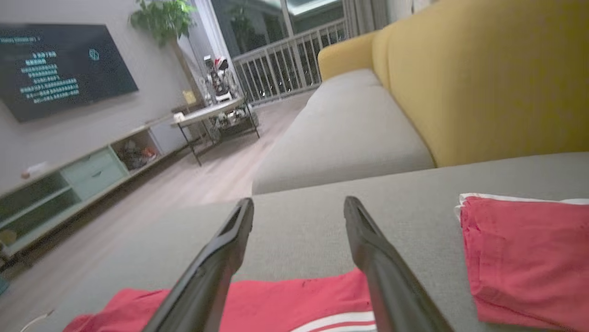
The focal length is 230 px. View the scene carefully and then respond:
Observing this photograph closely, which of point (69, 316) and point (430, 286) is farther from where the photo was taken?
point (69, 316)

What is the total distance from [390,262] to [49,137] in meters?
2.73

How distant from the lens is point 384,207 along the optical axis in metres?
0.36

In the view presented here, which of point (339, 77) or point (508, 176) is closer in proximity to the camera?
point (508, 176)

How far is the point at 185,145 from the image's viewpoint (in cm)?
280.8

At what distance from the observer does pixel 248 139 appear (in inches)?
96.53

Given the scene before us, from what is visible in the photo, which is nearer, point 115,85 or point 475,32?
point 475,32

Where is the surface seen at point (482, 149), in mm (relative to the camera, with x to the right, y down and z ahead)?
(404, -34, 477)

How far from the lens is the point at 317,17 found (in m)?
3.08

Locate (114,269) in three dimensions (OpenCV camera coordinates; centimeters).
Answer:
(-37.2, 21.6, 46.0)

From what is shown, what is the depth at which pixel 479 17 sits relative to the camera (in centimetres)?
39.1

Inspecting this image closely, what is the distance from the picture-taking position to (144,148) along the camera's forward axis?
2.45 m

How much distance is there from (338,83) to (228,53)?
2.52 metres

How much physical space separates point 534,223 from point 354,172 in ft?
1.37

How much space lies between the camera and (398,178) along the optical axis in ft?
1.38

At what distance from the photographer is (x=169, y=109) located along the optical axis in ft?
9.65

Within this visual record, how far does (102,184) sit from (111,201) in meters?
0.28
